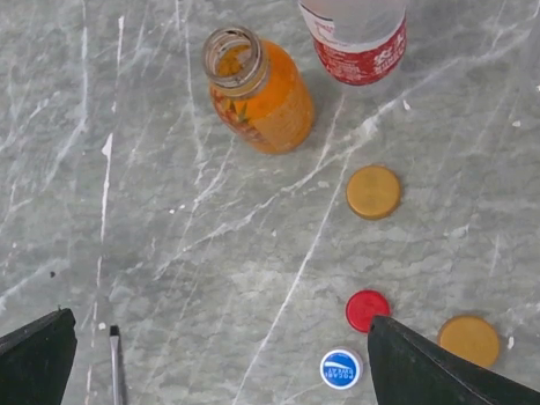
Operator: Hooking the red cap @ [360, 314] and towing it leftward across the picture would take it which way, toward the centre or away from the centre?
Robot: toward the centre
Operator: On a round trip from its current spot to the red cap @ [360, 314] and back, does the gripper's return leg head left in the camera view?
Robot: yes
